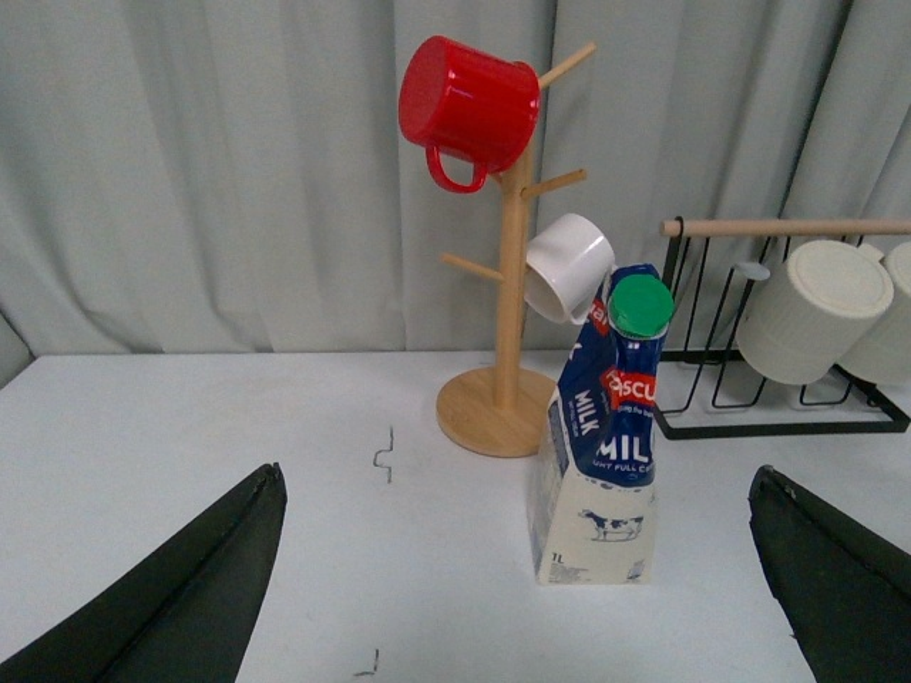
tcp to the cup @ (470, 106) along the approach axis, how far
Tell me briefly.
The axial distance from the jaws to the cup @ (470, 106) is 0.286 m.

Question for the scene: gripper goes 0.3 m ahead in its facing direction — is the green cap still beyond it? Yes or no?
No

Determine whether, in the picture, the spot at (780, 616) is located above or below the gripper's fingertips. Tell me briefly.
The spot at (780, 616) appears below the gripper's fingertips in the picture.

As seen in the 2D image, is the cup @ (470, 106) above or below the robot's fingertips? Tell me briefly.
In the 2D image, the cup @ (470, 106) is above the robot's fingertips.

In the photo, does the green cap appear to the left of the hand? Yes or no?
No

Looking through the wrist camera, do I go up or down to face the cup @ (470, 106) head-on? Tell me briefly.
From the wrist cam's viewpoint, getting the tool on the cup @ (470, 106) means going up.

